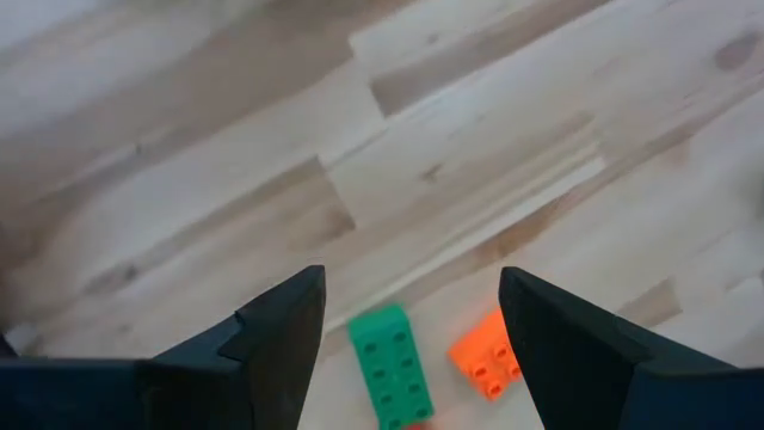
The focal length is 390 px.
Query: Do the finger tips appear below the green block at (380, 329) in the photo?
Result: no
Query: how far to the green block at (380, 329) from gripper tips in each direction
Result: 0.5 inches to the left / 2.8 inches down / 3.0 inches forward
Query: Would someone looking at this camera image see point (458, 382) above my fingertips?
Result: no
